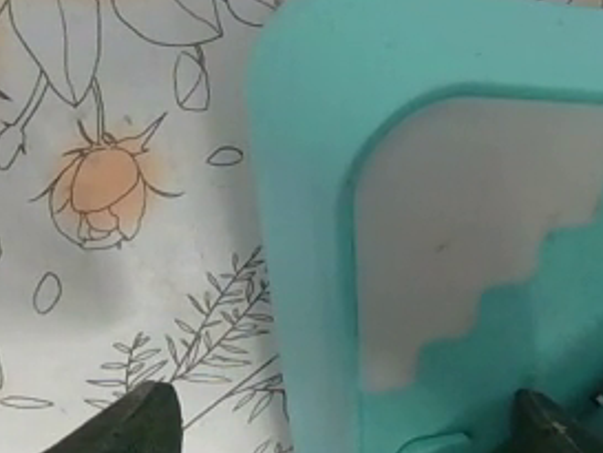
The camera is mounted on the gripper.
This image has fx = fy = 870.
point column 219, row 449–the teal socket at column 562, row 208 distance (mm): 97
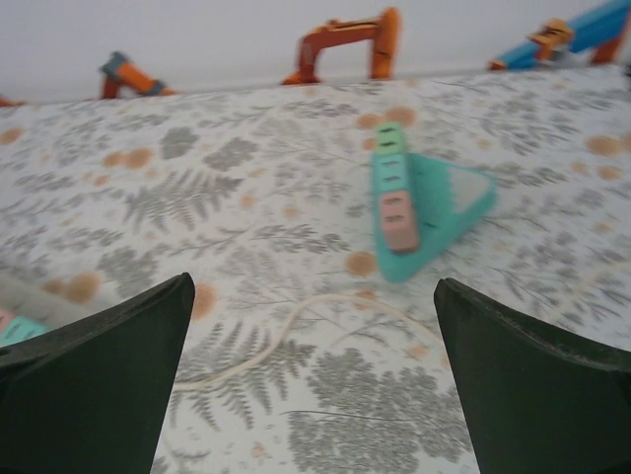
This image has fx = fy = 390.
point column 35, row 300–point column 356, row 221 distance (mm): 382
